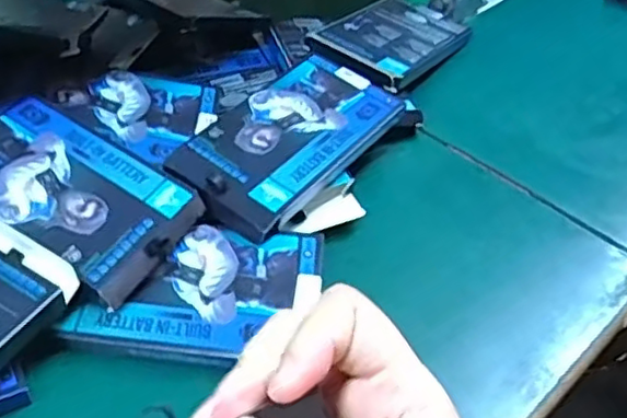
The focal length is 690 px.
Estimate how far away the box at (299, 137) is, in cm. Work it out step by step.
Endpoints: (212, 218), (366, 78)
Real size ~ 15.8 cm
Size in the image = sqrt((366 - 212)**2 + (218 - 78)**2) = 208 px
Depth = focal length * real size / size in the image = 690 * 15.8 / 208 = 52.4 cm
